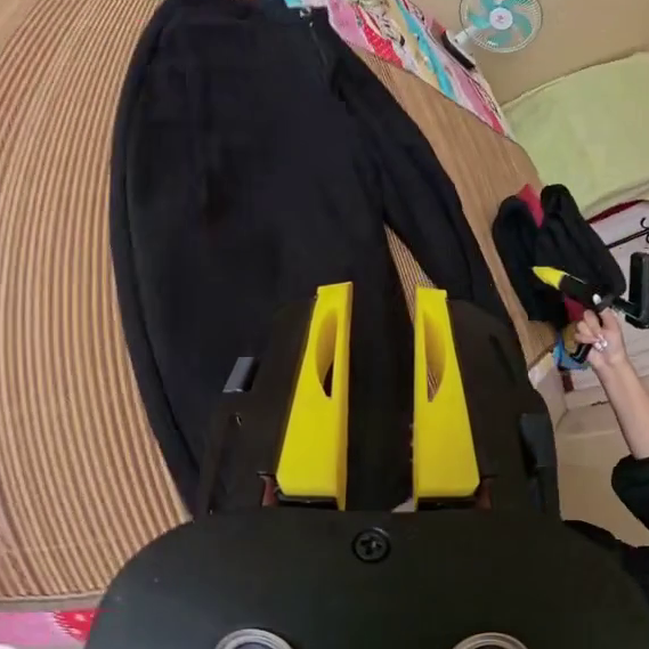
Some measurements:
Pixel (574, 160) is at a depth of 131 cm.
Pixel (607, 103) is at a depth of 107 cm.
The estimated depth of pixel (473, 535) from the camera is 5 cm.
Pixel (433, 15) lies at roughly 90 cm from the camera.
